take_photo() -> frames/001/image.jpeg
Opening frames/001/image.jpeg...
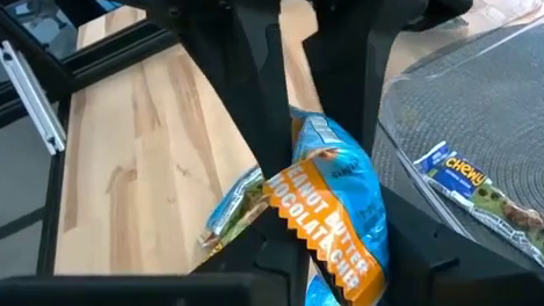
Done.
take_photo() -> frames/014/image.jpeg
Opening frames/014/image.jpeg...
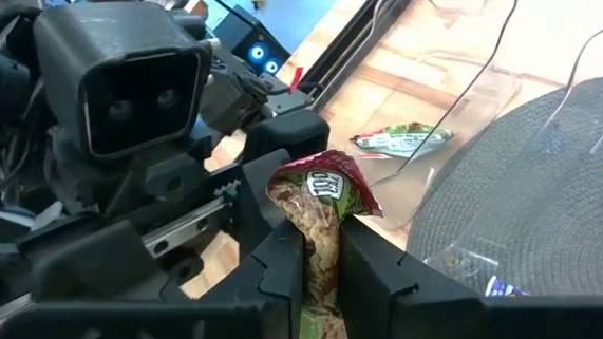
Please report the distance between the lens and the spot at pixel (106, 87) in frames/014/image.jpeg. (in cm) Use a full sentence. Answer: The spot at pixel (106, 87) in frames/014/image.jpeg appears at a camera distance of 10.8 centimetres.
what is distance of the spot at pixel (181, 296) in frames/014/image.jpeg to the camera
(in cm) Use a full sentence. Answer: The picture puts the spot at pixel (181, 296) in frames/014/image.jpeg at a depth of 10.6 centimetres.
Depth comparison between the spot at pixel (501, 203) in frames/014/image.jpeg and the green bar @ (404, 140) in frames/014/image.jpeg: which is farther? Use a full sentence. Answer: Comparing the spot at pixel (501, 203) in frames/014/image.jpeg with the green bar @ (404, 140) in frames/014/image.jpeg, the object at greater depth is the green bar @ (404, 140) in frames/014/image.jpeg.
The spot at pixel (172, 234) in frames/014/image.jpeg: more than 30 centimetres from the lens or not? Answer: No
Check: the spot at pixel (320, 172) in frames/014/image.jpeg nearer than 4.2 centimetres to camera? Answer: No
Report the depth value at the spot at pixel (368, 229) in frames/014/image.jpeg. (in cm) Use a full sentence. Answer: The z-distance from the camera to the spot at pixel (368, 229) in frames/014/image.jpeg is 9.0 centimetres.
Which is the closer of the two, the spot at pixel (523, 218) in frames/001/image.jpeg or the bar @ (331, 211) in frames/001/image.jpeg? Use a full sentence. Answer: Comparing the spot at pixel (523, 218) in frames/001/image.jpeg with the bar @ (331, 211) in frames/001/image.jpeg, the nearer to the camera is the bar @ (331, 211) in frames/001/image.jpeg.
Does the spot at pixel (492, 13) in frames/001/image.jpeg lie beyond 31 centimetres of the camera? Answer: Yes
